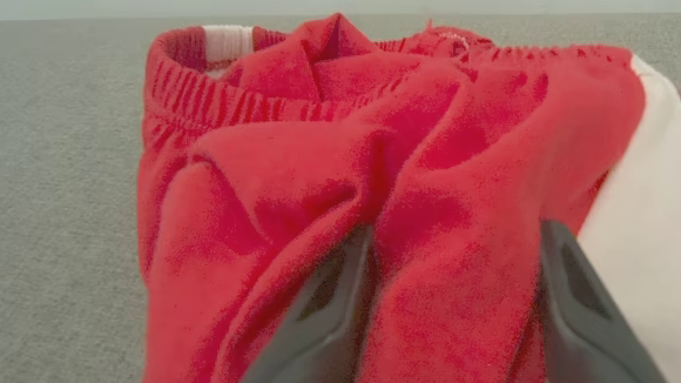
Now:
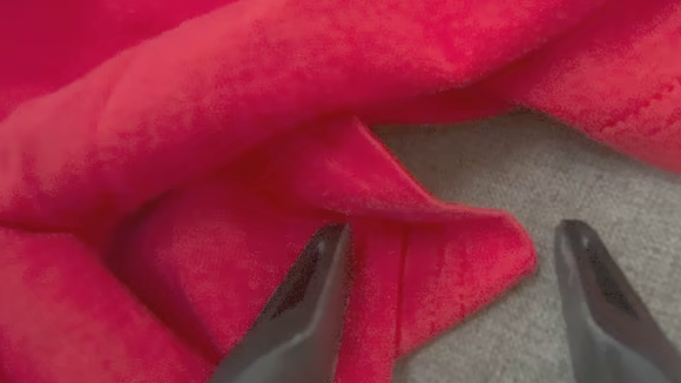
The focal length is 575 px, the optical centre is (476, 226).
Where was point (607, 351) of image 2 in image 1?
on the gripper
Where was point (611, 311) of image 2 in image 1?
on the gripper
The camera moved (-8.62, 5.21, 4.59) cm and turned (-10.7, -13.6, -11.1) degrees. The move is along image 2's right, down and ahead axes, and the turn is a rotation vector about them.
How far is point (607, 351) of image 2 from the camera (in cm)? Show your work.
Same point in image 1: it moves with the camera, so can't triangulate
Estimated depth ≈ 8.1 cm
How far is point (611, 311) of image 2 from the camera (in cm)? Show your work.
Same point in image 1: it moves with the camera, so can't triangulate
Estimated depth ≈ 8.7 cm
